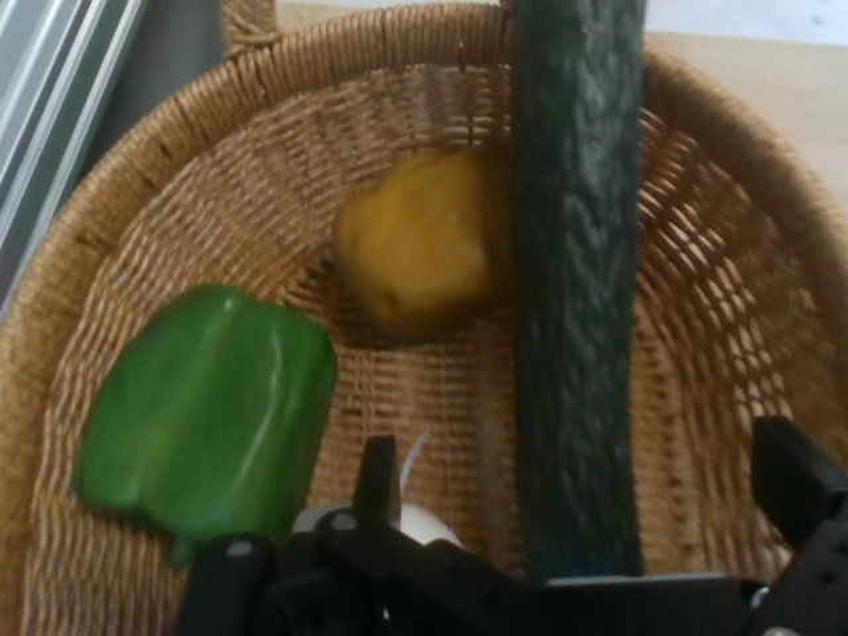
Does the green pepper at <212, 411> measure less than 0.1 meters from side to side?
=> yes
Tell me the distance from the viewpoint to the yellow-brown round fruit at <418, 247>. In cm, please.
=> 26.1 centimeters
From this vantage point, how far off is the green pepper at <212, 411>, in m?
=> 0.241 meters
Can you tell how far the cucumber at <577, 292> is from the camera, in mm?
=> 210 millimeters
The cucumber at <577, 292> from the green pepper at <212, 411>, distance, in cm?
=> 11.4 centimeters
